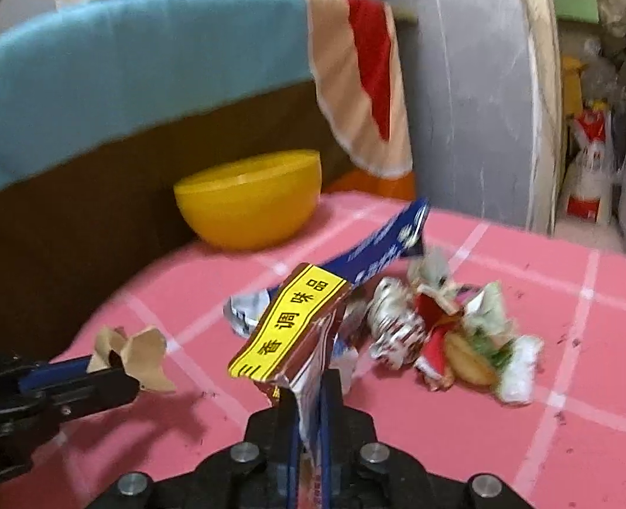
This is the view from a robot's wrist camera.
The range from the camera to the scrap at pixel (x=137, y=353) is 5.7 inches.
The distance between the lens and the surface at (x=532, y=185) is 22.5 inches.
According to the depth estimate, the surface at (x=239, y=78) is 12.7 inches from the camera.
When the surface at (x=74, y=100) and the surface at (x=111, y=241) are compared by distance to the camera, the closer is the surface at (x=74, y=100).
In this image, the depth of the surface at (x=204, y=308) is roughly 9.5 inches.
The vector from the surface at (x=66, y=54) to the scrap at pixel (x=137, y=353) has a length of 8.1 inches.
